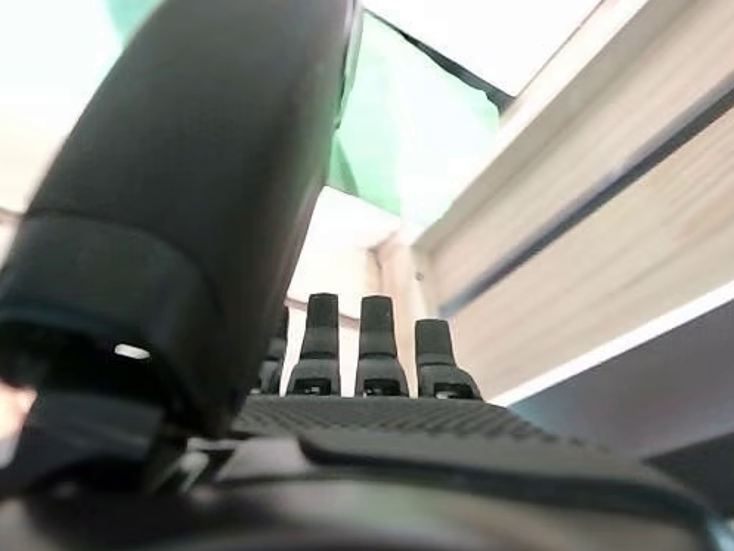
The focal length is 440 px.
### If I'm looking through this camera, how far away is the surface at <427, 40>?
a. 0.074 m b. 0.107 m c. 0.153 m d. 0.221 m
d

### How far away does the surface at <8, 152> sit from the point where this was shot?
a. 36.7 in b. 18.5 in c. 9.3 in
c

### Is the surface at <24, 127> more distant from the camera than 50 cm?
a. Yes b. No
b

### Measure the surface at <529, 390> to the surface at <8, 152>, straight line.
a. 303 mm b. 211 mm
a

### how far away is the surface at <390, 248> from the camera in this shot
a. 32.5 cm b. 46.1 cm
a

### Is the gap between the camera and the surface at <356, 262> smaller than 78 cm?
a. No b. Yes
b

